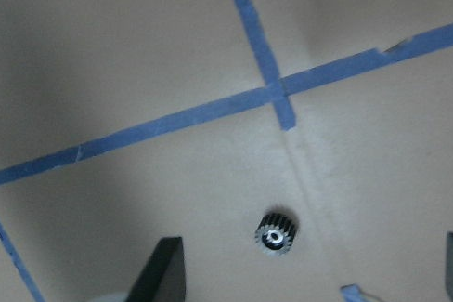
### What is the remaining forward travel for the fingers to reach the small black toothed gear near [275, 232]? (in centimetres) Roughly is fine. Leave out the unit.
9

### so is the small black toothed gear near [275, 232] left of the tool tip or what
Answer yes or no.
yes

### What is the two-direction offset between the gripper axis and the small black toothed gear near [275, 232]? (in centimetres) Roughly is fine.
left by 2, then down by 4

